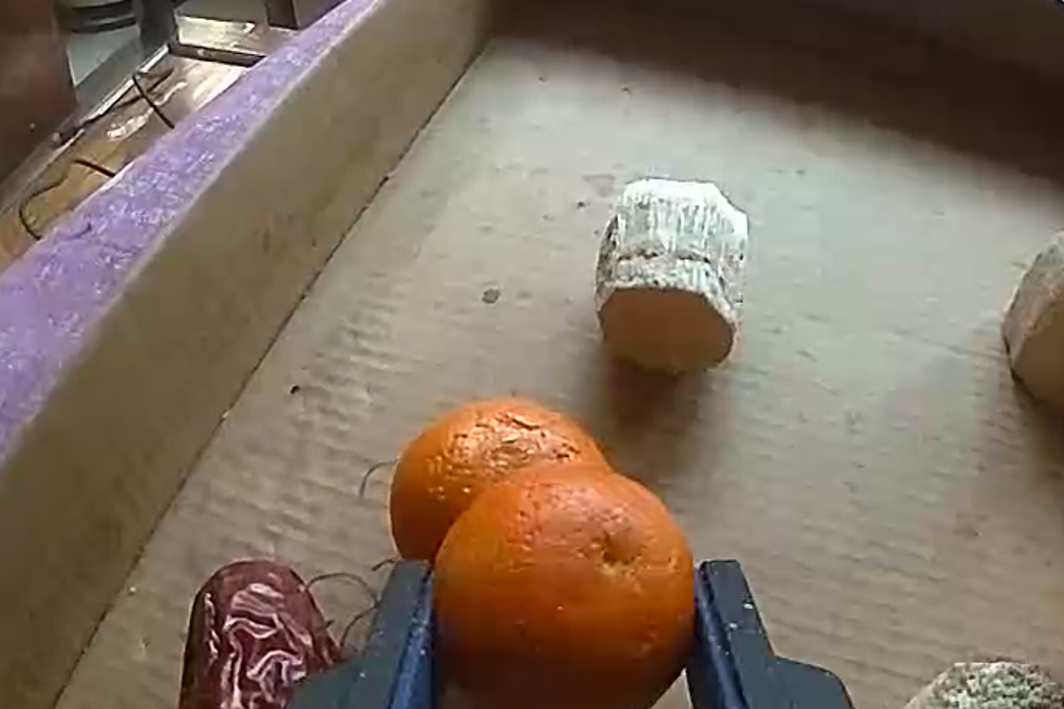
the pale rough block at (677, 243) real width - 2.6 cm
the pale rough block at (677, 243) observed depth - 17.0 cm
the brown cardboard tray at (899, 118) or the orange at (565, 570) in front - the orange
